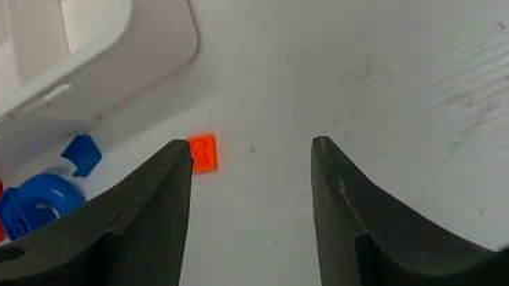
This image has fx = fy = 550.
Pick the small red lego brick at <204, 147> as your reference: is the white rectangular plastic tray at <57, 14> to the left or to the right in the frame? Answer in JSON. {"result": "left"}
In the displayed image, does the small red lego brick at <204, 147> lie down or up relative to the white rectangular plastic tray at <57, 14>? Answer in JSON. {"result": "down"}
